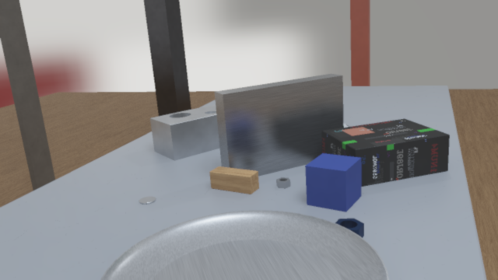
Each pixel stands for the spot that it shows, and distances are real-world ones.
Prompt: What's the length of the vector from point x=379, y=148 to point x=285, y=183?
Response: 121 mm

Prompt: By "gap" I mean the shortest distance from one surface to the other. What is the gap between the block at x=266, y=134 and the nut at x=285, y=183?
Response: 42 mm

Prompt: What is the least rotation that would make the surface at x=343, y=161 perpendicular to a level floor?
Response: 90 deg

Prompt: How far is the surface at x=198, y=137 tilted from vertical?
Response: 0 deg

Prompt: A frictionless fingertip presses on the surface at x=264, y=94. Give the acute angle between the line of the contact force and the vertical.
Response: 90 deg

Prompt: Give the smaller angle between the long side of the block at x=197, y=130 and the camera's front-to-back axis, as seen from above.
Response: 55 deg

